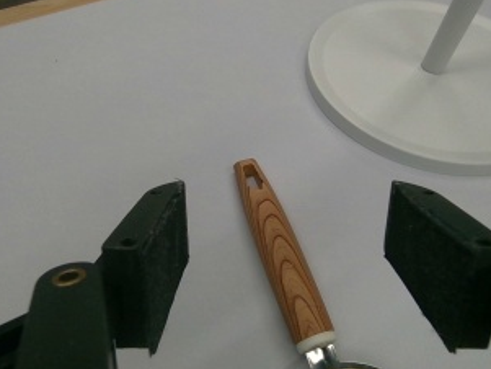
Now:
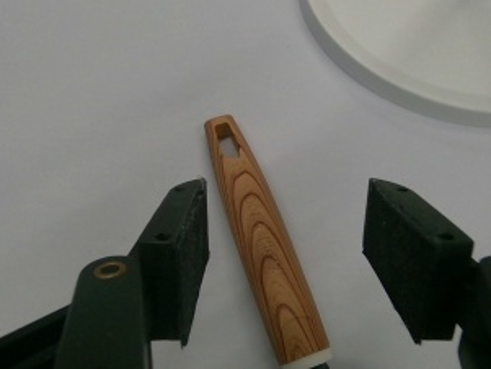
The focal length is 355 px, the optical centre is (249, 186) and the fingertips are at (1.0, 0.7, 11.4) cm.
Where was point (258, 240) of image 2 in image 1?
[277, 249]
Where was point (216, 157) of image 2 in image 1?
[243, 190]
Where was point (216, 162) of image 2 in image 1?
[243, 193]
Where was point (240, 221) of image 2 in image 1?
[263, 235]
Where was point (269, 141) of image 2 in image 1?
[284, 180]
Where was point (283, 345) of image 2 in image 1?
[297, 326]
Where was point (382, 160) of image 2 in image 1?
[376, 197]
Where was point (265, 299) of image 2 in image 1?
[283, 291]
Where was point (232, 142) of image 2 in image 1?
[255, 179]
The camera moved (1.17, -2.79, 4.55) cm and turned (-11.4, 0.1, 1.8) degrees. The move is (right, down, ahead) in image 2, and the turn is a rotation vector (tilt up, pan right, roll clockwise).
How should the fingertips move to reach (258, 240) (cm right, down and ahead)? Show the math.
Match in image 1: (277, 249)
Lens distortion: small
With the camera's turn undone = (277, 249) rotated by (11.4, -0.1, -1.8) degrees = (277, 177)
Disparity in y = 177 − 240 = -63 px
Pixels from centre = 177 − 186 = -9 px
Depth = (focal length × move down − pixels from centre × move ahead) ÷ disparity = (355 × (-2.79) − (-9) × 4.55) ÷ (-63) = (-990.45 − (-40.95)) ÷ (-63) = -949.5 ÷ (-63) = 15.1 cm
Right of the camera = (x − centre x) × depth ÷ focal length = (258 − 249) × 15.1 ÷ 355 = 0.4 cm
Down from the camera = (y − centre y) × depth ÷ focal length = (240 − 186) × 15.1 ÷ 355 = 2.3 cm
Offset = (right, down, depth) − fingertips = (0.4, 2.3, 15.1) − (1.0, 0.7, 11.4) = (-0.6, 1.6, 3.7) cm
Between the fingers? no
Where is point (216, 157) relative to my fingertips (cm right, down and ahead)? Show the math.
Match in image 1: (243, 190)
Lens distortion: small
With the camera's turn undone = (243, 190) rotated by (11.4, -0.1, -1.8) degrees = (241, 119)
Disparity in y = 119 − 157 = -38 px
Pixels from centre = 119 − 186 = -67 px
Depth = (focal length × move down − pixels from centre × move ahead) ÷ disparity = (355 × (-2.79) − (-67) × 4.55) ÷ (-38) = (-990.45 − (-304.85)) ÷ (-38) = -685.6 ÷ (-38) = 18.0 cm
Right of the camera = (x − centre x) × depth ÷ focal length = (216 − 249) × 18.0 ÷ 355 = -1.7 cm
Down from the camera = (y − centre y) × depth ÷ focal length = (157 − 186) × 18.0 ÷ 355 = -1.5 cm
Offset = (right, down, depth) − fingertips = (-1.7, -1.5, 18.0) − (1.0, 0.7, 11.4) = (-2.7, -2.2, 6.6) cm
Between the fingers? no
